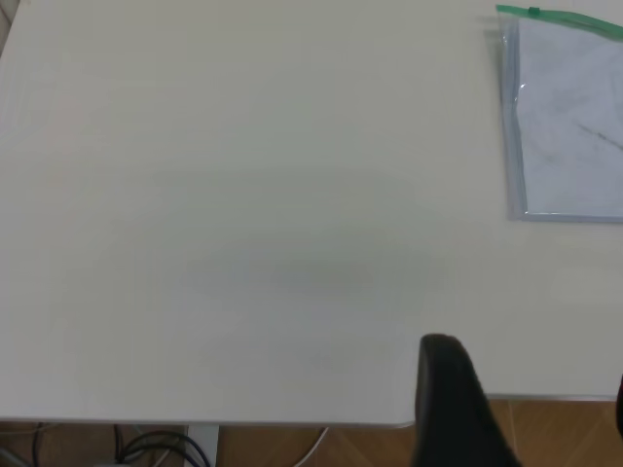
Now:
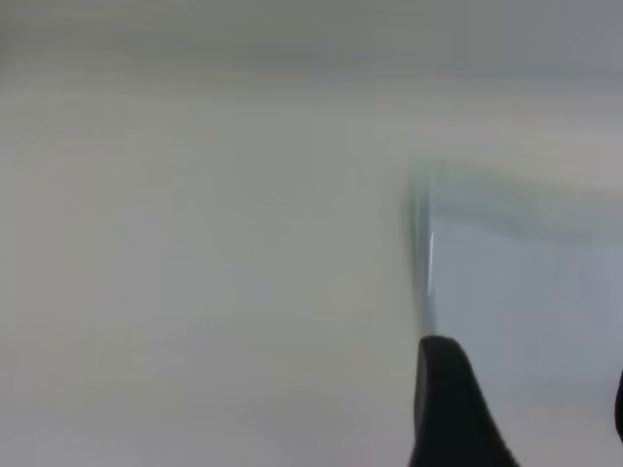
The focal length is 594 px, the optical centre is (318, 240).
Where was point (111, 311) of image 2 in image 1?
[181, 133]
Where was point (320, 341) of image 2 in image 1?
[394, 162]
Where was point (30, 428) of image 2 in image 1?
[116, 244]
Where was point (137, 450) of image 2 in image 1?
[218, 264]
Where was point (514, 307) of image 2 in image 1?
[610, 122]
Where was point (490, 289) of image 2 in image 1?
[583, 102]
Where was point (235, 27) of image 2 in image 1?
out of view
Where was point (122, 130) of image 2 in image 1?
out of view
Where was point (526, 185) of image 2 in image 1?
out of view
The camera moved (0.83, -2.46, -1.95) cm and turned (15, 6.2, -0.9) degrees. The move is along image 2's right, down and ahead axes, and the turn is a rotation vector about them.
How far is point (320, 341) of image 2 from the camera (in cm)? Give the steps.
In image 1: (394, 162)
Lens distortion: small
Without the rotation = (394, 162) rotated by (-15, -6.2, 0.9) degrees = (329, 319)
Shift in y = 319 − 341 = -22 px
Pixels from centre = 319 − 240 = 79 px
Depth = (focal length × move down − pixels from centre × move ahead) / shift = (594 × (-2.46) − 79 × (-1.95)) / (-22) = (-1461.24 − (-154.05)) / (-22) = -1307.19 / (-22) = 59.4 cm
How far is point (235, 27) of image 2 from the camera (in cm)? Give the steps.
In image 1: out of view, so can't triangulate
Depth by eye ≈ 70.1 cm
